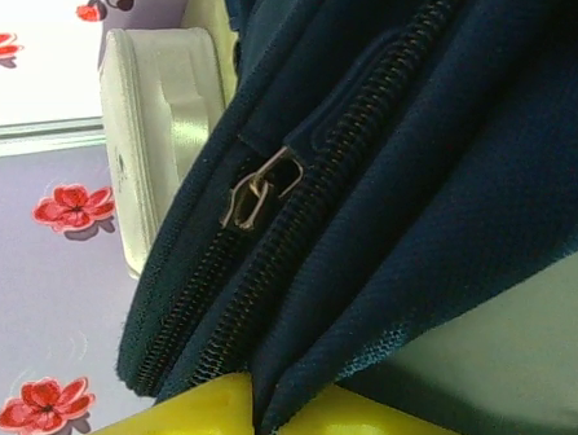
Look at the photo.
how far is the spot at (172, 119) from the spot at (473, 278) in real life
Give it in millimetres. About 407 millimetres
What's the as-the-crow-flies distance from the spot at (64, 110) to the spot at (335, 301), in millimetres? About 721 millimetres
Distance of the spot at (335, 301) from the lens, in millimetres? About 78 millimetres
